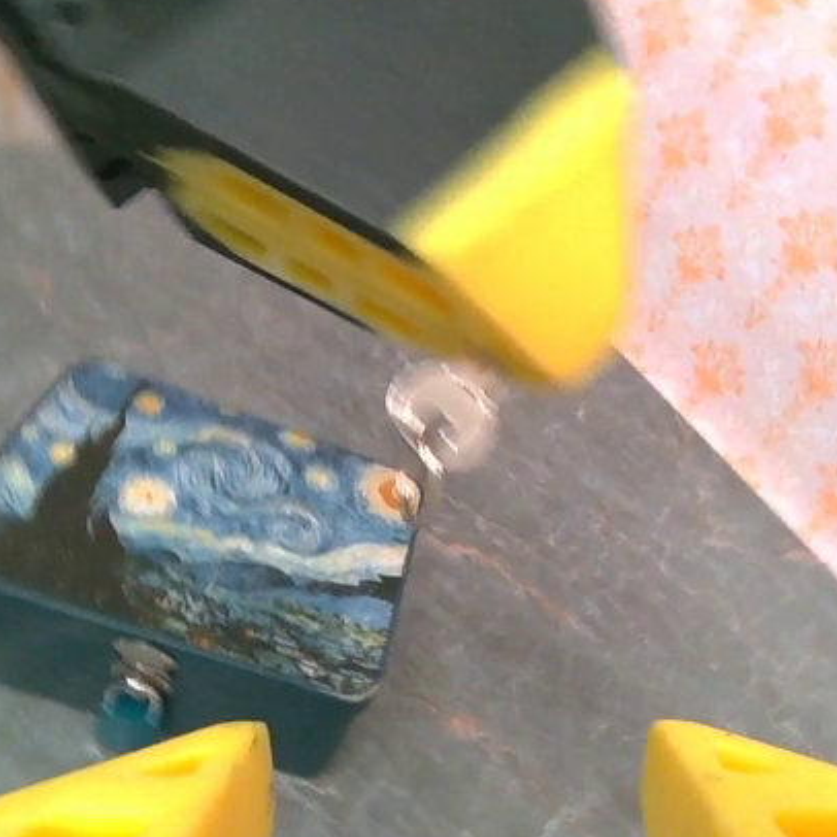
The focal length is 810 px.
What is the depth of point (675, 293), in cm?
68.6
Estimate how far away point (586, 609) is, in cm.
47.8
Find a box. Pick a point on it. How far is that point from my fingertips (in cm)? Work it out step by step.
Where the fingertips would meet: at (461, 760), depth ~ 9.3 cm
Box: at (168, 561), depth ~ 31.3 cm
Ahead = object depth - fingertip depth = 31.3 - 9.3 = 22.0 cm
Right of the fingertips ~ -11.3 cm
Down from the fingertips ~ 0.6 cm
Total distance = sqrt(ahead**2 + right**2 + down**2) = sqrt(22.0**2 + (-11.3)**2 + 0.6**2) = 24.7 cm
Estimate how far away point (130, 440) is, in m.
0.35
